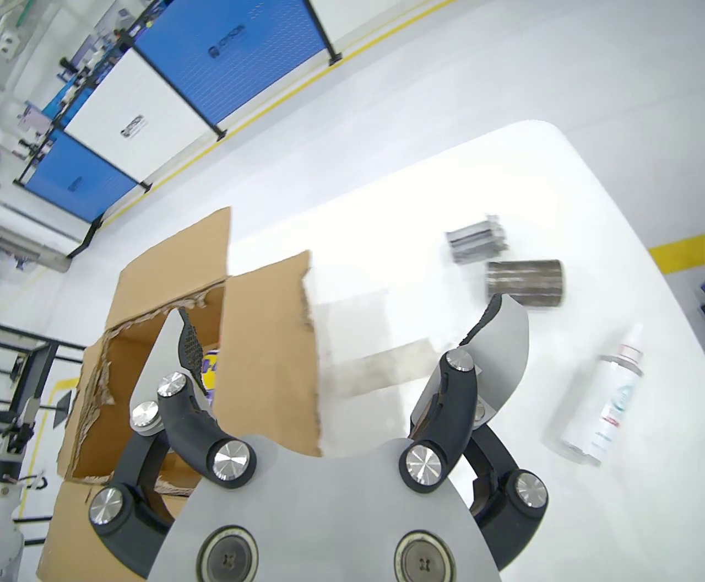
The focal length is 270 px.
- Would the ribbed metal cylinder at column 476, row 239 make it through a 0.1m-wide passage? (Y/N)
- Y
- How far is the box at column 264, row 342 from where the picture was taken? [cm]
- It's roughly 26.9cm from the lens.
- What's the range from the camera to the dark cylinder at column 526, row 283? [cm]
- 27.1cm.
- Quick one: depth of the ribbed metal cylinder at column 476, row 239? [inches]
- Roughly 12.6in.
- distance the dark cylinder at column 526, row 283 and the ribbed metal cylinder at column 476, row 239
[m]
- Estimated: 0.079m.
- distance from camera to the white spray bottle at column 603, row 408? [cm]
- Maybe 20.7cm.
